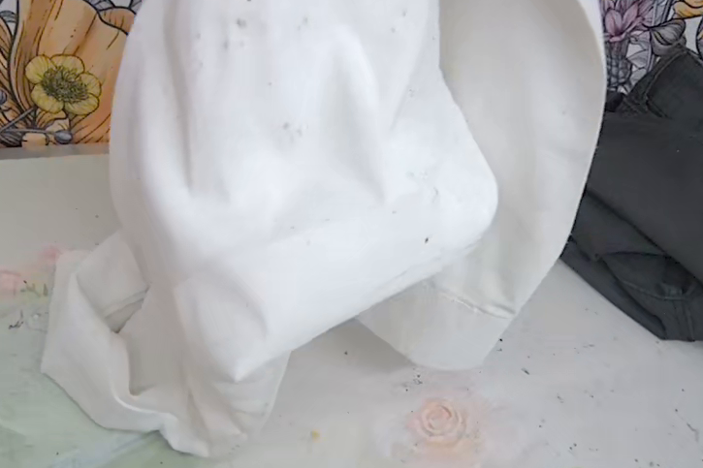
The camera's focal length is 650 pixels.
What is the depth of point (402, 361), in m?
0.479
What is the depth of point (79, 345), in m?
0.398
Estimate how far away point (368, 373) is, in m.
0.468
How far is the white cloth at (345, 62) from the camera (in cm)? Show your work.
True size ≈ 20.6 cm
Edges: (143, 6), (595, 133)
Size in the image = √((595 - 143)² + (133 - 6)²) = 470 px
Depth = focal length · true size / size in the image = 650 · 20.6 / 470 = 28.5 cm
